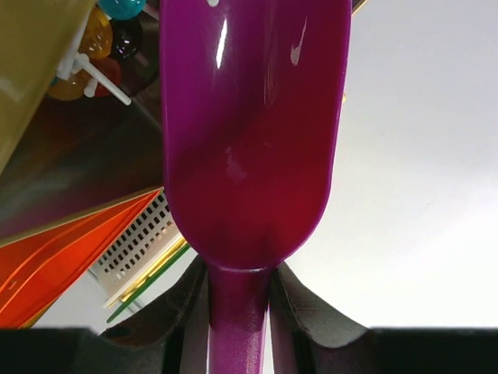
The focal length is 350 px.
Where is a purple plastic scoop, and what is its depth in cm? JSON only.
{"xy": [253, 65], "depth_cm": 11.3}
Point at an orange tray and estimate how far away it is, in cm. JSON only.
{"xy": [8, 284], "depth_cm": 19.2}
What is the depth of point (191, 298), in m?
0.093
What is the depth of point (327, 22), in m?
0.104
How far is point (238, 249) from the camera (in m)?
0.120
